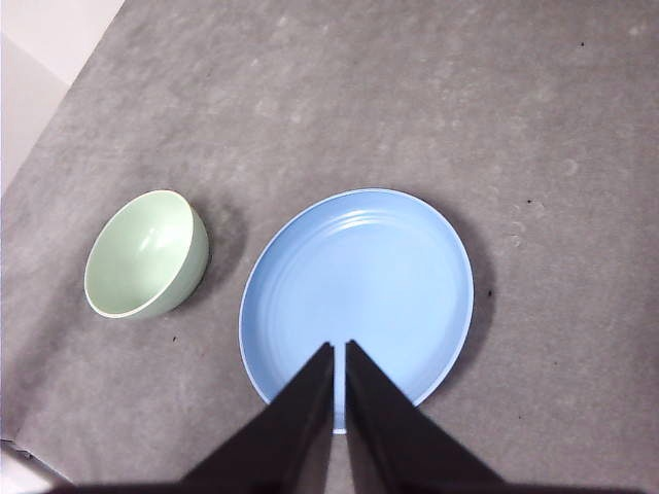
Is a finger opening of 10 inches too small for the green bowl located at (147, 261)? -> No
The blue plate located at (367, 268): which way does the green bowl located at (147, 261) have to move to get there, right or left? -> Right
